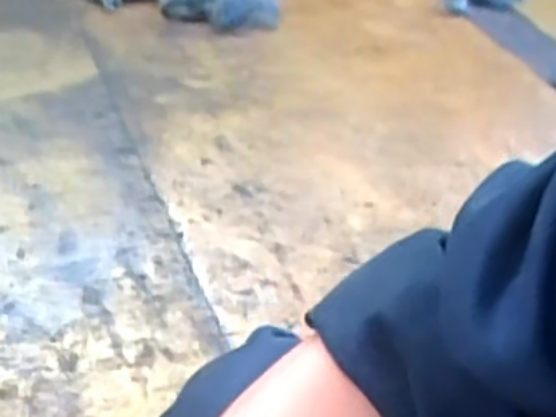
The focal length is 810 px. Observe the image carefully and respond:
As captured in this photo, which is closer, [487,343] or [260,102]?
[487,343]

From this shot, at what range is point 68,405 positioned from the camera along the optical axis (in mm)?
915

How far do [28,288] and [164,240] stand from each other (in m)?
0.203

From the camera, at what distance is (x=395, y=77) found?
5.040ft

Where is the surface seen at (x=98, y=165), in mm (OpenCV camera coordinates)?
(-282, -67, 1258)

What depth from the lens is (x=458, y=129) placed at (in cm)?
142.7

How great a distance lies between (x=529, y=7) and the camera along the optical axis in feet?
6.133

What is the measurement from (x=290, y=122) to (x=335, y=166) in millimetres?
128

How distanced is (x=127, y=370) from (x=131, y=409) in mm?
58

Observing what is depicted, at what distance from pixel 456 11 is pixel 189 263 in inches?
33.67

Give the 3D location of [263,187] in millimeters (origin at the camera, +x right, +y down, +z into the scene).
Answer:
(-25, -32, 1268)

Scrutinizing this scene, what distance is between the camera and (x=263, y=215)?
121.9cm

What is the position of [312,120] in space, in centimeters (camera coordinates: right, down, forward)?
(5.7, -15.1, 143.0)

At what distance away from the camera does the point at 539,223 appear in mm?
297

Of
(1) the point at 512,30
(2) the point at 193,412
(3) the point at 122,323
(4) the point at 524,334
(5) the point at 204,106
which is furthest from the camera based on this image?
(1) the point at 512,30

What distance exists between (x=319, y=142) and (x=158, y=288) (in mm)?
448

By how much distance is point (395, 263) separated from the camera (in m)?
0.345

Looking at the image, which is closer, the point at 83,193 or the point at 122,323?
the point at 122,323

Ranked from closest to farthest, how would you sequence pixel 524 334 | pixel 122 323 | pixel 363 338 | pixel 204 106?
pixel 524 334 < pixel 363 338 < pixel 122 323 < pixel 204 106

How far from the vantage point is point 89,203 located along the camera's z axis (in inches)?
46.57

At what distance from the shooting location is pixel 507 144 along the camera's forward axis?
1440 millimetres

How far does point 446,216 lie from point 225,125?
1.284ft

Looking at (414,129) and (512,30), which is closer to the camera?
(414,129)
